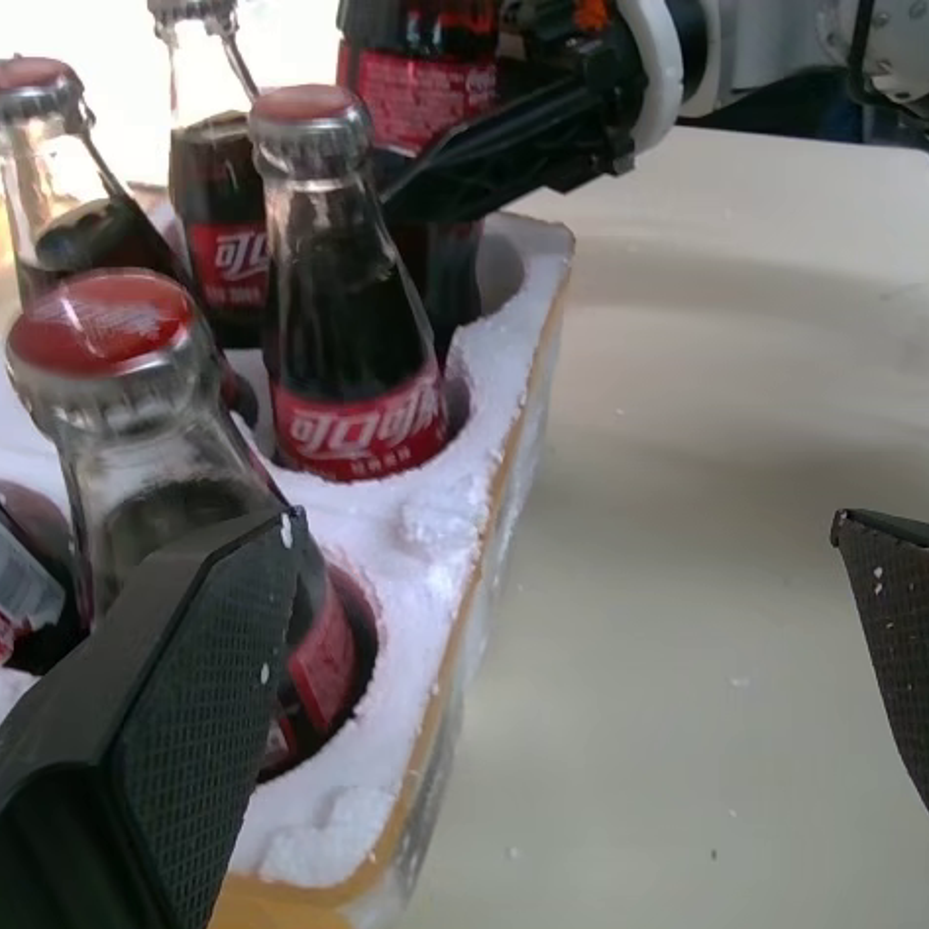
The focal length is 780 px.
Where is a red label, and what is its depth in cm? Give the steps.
Location: (380, 437)
Endpoints: (276, 437), (444, 413)
Span in the image = sqrt((444 - 276)**2 + (437 - 413)**2) = 170 px
Actual span ~ 4.7 cm
Distance = focal length * actual span / span in the image = 780 * 4.7 / 170 = 21.6 cm
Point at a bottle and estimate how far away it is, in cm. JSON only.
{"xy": [350, 358], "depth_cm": 19.6}
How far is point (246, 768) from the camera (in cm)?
8.0
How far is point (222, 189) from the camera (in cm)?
25.9
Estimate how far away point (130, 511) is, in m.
0.128
